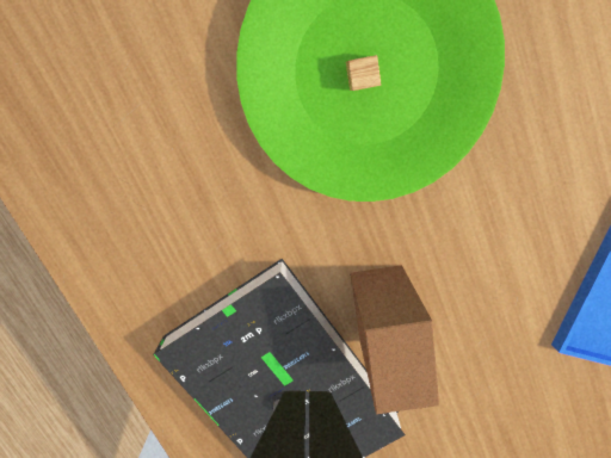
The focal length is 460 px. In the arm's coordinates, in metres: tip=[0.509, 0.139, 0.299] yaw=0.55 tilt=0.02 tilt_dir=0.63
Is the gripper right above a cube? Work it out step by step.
Cube: at (363, 73)
Where the gripper would land: (303, 195)
Error right in the picture: about 0.038 m
Error up in the picture: about 0.089 m
Picture right, in the arm's axes = (cos(yaw), sin(yaw)) = (cos(0.55), sin(0.55)) = (0.853, 0.523)
Picture up, in the arm's axes = (-sin(yaw), cos(yaw)) = (-0.523, 0.853)
Move = error right * picture right + error up * picture up = 0.038 * (0.853, 0.523) + 0.089 * (-0.523, 0.853) = (-0.014, 0.096) m
Goal = tip + move = (0.509, 0.139) + (-0.014, 0.096) = (0.495, 0.235) m
Distance to move = sqrt((-0.014)^2 + 0.096^2) = 0.097 m
Lined up (within 0.02 m)? 0.097 >= 0.02, so no
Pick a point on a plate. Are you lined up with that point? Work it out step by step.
Plate: at (376, 124)
Where the gripper would land: (303, 195)
Error right in the picture: about 0.052 m
Error up in the picture: about 0.054 m
Picture right, in the arm's axes = (cos(yaw), sin(yaw)) = (cos(0.55), sin(0.55)) = (0.853, 0.523)
Picture up, in the arm's axes = (-sin(yaw), cos(yaw)) = (-0.523, 0.853)
Move = error right * picture right + error up * picture up = 0.052 * (0.853, 0.523) + 0.054 * (-0.523, 0.853) = (0.016, 0.073) m
Goal = tip + move = (0.509, 0.139) + (0.016, 0.073) = (0.525, 0.212) m
Distance to move = sqrt(0.016^2 + 0.073^2) = 0.075 m
Lined up (within 0.02 m)? 0.075 >= 0.02, so no
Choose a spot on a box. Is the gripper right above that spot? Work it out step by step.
Box: at (395, 340)
Where the gripper would land: (303, 195)
Error right in the picture: about 0.058 m
Error up in the picture: about -0.071 m
Picture right, in the arm's axes = (cos(yaw), sin(yaw)) = (cos(0.55), sin(0.55)) = (0.853, 0.523)
Picture up, in the arm's axes = (-sin(yaw), cos(yaw)) = (-0.523, 0.853)
Move = error right * picture right + error up * picture up = 0.058 * (0.853, 0.523) + (-0.071) * (-0.523, 0.853) = (0.087, -0.030) m
Goal = tip + move = (0.509, 0.139) + (0.087, -0.030) = (0.596, 0.109) m
Distance to move = sqrt(0.087^2 + (-0.030)^2) = 0.092 m
Lined up (within 0.02 m)? 0.092 >= 0.02, so no
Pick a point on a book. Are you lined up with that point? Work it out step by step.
Book: at (270, 359)
Where the gripper would land: (303, 195)
Error right in the picture: about -0.025 m
Error up in the picture: about -0.125 m
Picture right, in the arm's axes = (cos(yaw), sin(yaw)) = (cos(0.55), sin(0.55)) = (0.853, 0.523)
Picture up, in the arm's axes = (-sin(yaw), cos(yaw)) = (-0.523, 0.853)
Move = error right * picture right + error up * picture up = -0.025 * (0.853, 0.523) + (-0.125) * (-0.523, 0.853) = (0.044, -0.120) m
Goal = tip + move = (0.509, 0.139) + (0.044, -0.120) = (0.553, 0.019) m
Distance to move = sqrt(0.044^2 + (-0.120)^2) = 0.128 m
Lined up (within 0.02 m)? 0.128 >= 0.02, so no
